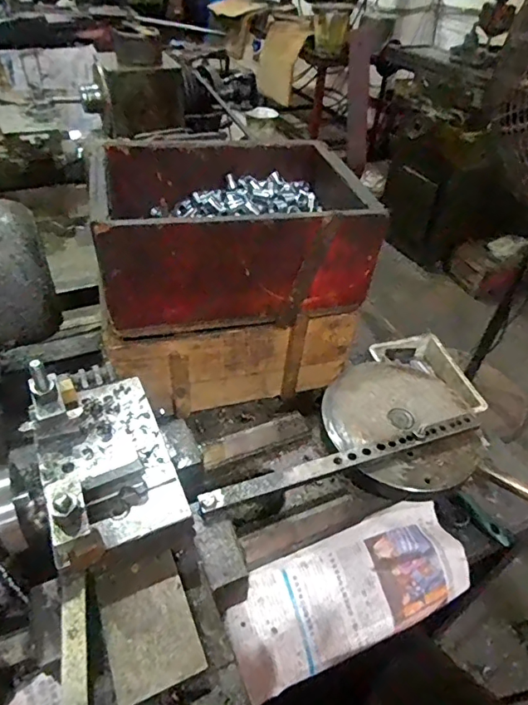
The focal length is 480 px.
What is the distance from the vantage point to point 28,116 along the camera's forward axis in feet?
3.533

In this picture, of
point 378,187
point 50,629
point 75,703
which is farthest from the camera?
point 378,187

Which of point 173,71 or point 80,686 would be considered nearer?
point 80,686

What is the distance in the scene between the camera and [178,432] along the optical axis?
54.6 centimetres

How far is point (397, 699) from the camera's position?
526 millimetres

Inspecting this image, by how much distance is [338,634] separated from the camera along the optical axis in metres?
0.531

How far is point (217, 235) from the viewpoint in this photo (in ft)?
1.802

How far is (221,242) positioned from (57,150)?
2.471ft

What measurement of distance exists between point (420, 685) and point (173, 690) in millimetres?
314

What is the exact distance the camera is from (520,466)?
1.656m

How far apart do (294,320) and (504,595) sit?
115.9 cm

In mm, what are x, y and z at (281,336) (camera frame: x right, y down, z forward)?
(25, -23, 684)

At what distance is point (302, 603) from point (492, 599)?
3.539 ft

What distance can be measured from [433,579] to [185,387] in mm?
406

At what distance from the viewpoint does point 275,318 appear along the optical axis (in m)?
0.656

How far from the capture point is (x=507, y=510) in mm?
669

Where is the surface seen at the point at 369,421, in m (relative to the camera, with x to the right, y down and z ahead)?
(0.127, 0.083, 0.576)

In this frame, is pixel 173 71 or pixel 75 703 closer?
pixel 75 703

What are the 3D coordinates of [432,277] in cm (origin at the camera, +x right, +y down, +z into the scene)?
(84.5, -37.8, 242.1)

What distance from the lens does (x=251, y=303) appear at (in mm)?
629

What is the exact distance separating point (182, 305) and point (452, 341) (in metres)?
1.873

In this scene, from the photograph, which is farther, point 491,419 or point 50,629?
point 491,419

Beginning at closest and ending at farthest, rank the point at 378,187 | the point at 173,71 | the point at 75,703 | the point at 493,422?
the point at 75,703
the point at 173,71
the point at 493,422
the point at 378,187
